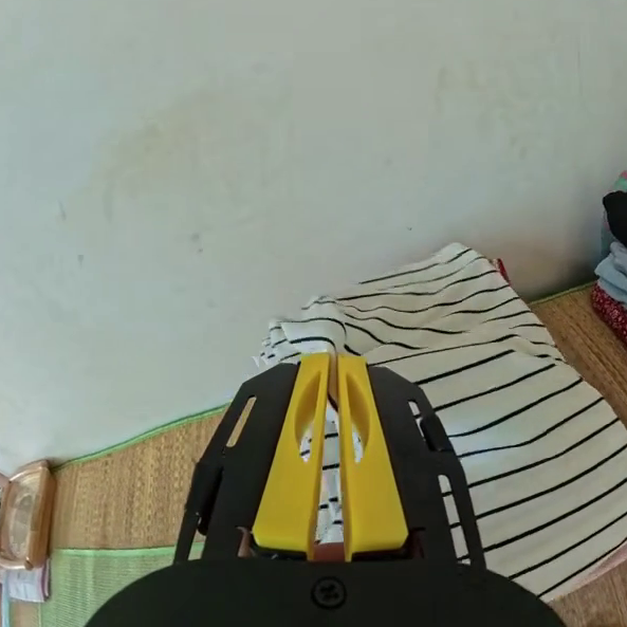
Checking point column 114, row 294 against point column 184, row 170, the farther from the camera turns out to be point column 114, row 294.
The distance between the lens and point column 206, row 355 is 62 centimeters.
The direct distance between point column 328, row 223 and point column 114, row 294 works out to 42 centimeters.
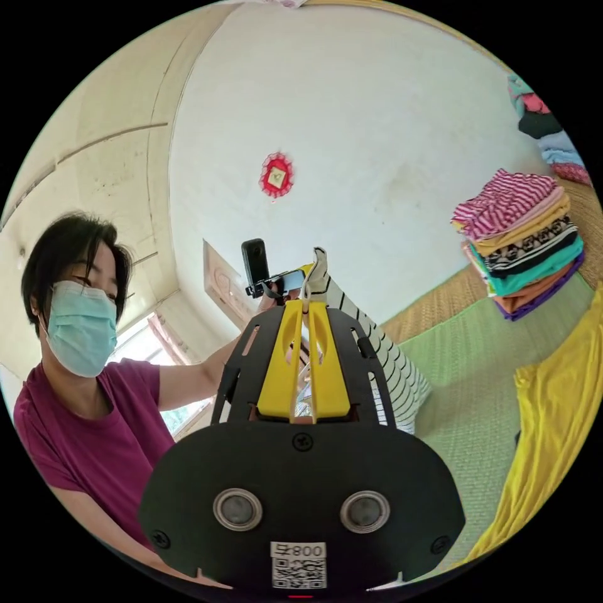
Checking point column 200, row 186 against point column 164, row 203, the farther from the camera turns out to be point column 164, row 203.
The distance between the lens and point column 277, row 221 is 119 centimeters.
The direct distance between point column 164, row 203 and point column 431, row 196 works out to 317 centimeters.
